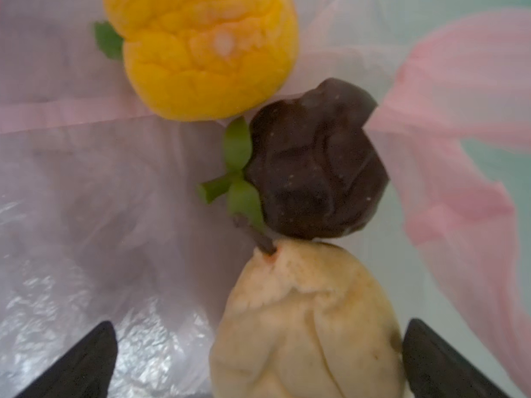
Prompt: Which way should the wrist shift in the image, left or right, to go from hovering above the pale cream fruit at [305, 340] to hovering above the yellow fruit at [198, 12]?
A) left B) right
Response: A) left

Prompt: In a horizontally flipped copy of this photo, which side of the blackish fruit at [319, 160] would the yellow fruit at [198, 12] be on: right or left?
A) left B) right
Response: B) right

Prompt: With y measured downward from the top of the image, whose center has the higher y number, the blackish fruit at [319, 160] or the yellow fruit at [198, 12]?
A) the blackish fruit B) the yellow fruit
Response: A) the blackish fruit

